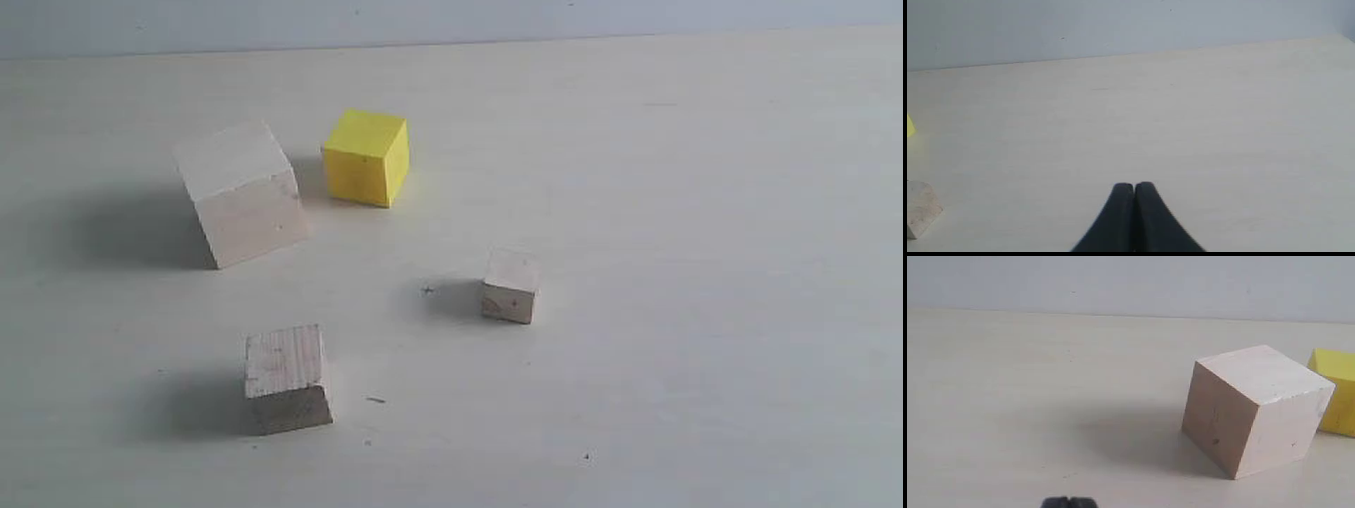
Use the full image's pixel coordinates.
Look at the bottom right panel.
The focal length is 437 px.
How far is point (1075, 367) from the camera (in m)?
0.534
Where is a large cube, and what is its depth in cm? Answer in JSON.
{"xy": [1253, 406], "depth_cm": 34.0}
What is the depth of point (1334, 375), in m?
0.413
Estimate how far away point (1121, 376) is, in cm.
51.9
